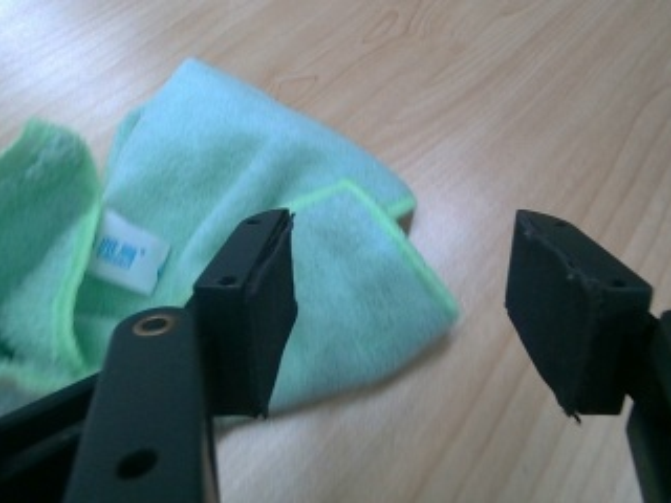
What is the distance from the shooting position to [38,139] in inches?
5.96

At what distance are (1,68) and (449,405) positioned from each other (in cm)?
27.5

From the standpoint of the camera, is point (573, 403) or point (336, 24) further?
point (336, 24)

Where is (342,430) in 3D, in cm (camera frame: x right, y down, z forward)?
(0.3, 6.2, 15.8)

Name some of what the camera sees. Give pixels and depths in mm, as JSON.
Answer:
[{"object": "white label", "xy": [128, 252], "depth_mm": 168}, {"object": "cloth", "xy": [244, 158], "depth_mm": 195}]

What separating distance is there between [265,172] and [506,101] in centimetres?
13.4

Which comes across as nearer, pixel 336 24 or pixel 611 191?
pixel 611 191

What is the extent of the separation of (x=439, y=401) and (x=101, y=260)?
0.128 m

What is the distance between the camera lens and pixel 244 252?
9.0 centimetres

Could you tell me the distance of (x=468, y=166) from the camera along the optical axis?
21.2cm

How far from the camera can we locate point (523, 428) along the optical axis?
155mm

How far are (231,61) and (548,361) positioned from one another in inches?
8.90

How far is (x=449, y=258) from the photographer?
0.189m

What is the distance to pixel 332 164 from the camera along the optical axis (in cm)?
19.7

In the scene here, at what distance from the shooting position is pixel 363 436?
0.157m

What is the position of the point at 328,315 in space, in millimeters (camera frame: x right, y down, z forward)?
(-2, 23, 163)

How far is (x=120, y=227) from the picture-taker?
0.168 m

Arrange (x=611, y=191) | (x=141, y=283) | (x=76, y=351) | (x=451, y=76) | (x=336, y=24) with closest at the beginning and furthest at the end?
1. (x=76, y=351)
2. (x=141, y=283)
3. (x=611, y=191)
4. (x=451, y=76)
5. (x=336, y=24)
